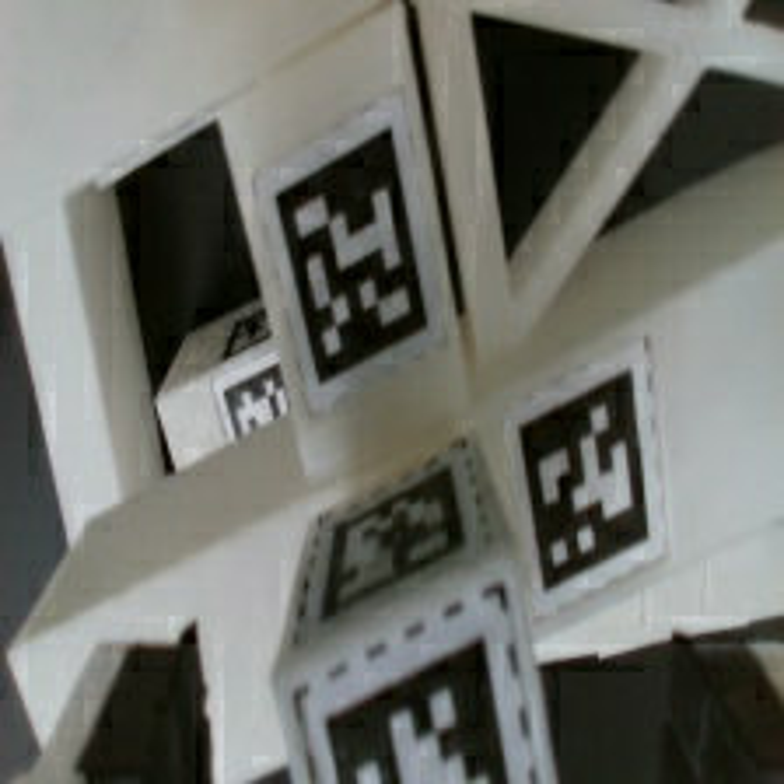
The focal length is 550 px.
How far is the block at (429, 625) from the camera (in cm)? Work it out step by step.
Actual size ≈ 3.1 cm
Endpoints: (280, 653), (524, 608)
Size in the image = sqrt((524 - 280)^2 + (653 - 608)^2) = 248 px
Depth = focal length * actual size / size in the image = 550 * 3.1 / 248 = 6.9 cm
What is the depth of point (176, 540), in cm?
11.1
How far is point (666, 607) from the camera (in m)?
0.189
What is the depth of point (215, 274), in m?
0.199
